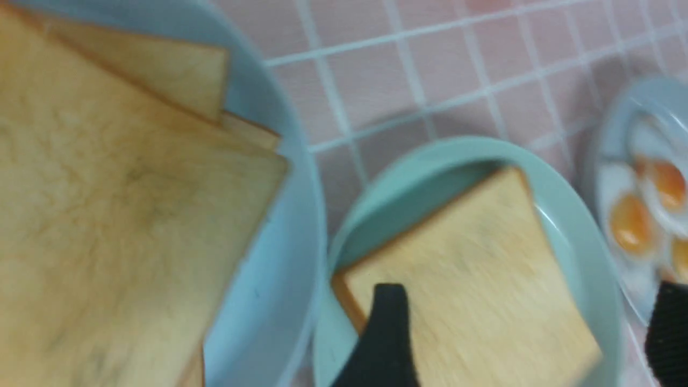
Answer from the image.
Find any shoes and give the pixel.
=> not in frame
